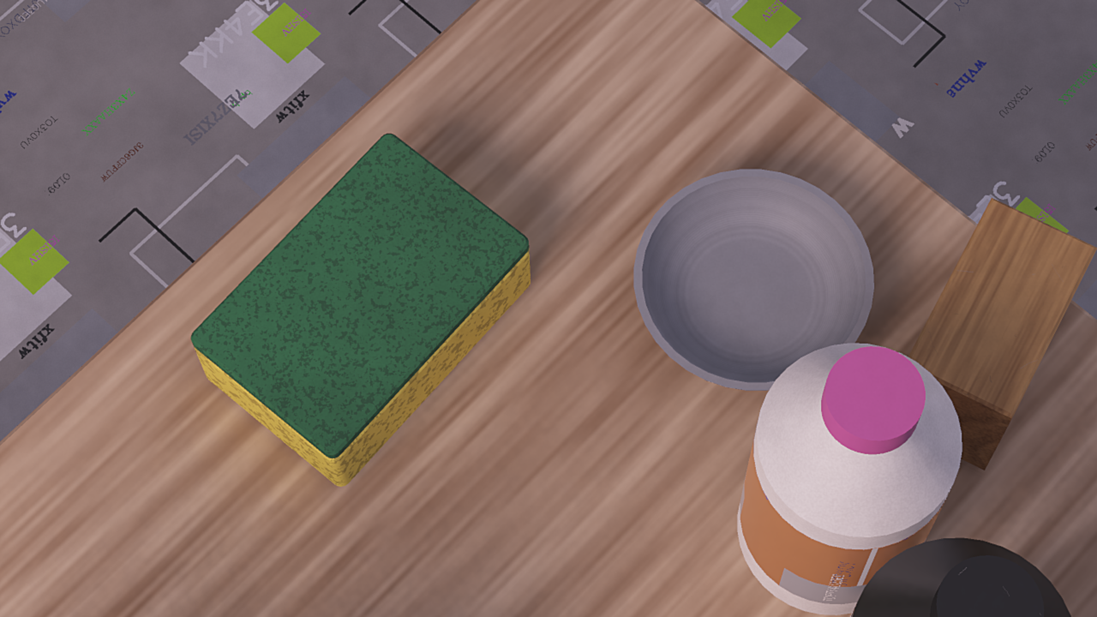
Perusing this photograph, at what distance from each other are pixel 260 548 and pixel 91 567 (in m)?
0.060

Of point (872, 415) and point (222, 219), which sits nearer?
point (872, 415)

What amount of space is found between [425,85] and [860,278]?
0.183 m

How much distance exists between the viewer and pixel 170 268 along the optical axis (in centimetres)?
171.2

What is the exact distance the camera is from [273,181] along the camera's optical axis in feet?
5.700

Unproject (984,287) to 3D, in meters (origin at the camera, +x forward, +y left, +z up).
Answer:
(0.795, -0.149, 0.007)

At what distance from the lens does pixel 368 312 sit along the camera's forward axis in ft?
2.674

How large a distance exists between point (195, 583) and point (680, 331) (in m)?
0.195

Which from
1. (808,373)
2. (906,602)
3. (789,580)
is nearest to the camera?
(906,602)

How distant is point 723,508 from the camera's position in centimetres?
82.7

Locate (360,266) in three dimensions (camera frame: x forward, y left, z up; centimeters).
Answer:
(82.1, 6.6, 1.5)

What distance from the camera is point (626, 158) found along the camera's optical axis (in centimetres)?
87.9

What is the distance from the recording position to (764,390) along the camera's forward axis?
0.822m

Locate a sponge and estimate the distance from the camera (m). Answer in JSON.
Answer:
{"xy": [363, 308], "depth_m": 0.816}

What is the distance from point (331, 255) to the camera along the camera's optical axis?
0.823m

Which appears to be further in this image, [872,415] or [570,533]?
[570,533]

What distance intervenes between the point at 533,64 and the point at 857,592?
244 millimetres

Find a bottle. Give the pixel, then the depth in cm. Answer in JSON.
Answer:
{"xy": [844, 473], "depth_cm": 71.2}

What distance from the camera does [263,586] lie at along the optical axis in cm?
81.8
